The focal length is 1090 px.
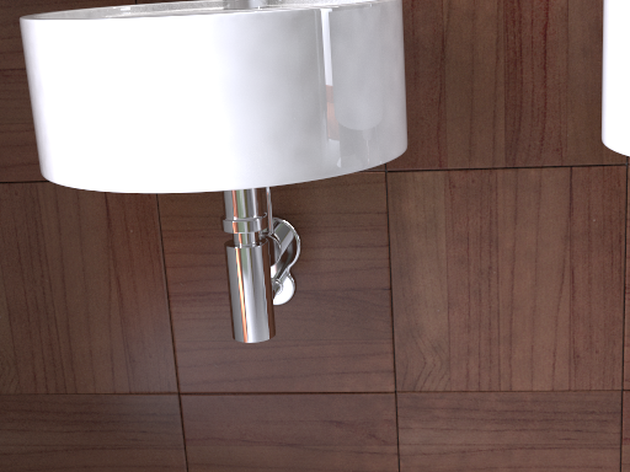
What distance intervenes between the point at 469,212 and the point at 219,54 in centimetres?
53

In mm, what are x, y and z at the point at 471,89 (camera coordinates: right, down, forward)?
(203, -190, 1413)

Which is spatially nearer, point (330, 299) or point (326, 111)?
point (326, 111)

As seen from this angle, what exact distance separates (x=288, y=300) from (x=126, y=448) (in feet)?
1.14

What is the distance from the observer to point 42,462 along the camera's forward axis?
165cm

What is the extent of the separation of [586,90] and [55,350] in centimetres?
83

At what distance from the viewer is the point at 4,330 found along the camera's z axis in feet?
5.25

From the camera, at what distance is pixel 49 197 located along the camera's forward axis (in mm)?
1539

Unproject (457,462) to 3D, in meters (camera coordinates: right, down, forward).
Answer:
(0.20, 0.33, 1.55)

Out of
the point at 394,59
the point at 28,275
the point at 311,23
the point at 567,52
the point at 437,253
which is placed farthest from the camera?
the point at 28,275

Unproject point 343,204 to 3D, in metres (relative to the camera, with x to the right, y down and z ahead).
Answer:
(0.04, -0.04, 1.48)

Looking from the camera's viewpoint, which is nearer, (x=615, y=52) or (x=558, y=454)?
(x=615, y=52)

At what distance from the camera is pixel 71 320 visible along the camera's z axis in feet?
5.19

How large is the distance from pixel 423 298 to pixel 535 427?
9.7 inches

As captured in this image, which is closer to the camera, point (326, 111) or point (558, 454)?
point (326, 111)

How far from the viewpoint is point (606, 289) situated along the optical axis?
1452 mm

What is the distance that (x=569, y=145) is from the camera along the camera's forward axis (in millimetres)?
1412

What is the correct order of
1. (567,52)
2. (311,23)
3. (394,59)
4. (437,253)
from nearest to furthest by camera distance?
(311,23)
(394,59)
(567,52)
(437,253)

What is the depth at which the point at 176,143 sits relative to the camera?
106cm

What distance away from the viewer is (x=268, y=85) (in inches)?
41.5

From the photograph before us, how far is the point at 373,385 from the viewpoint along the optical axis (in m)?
1.54

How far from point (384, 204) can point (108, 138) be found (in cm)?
49

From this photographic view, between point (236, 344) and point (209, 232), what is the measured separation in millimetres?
166
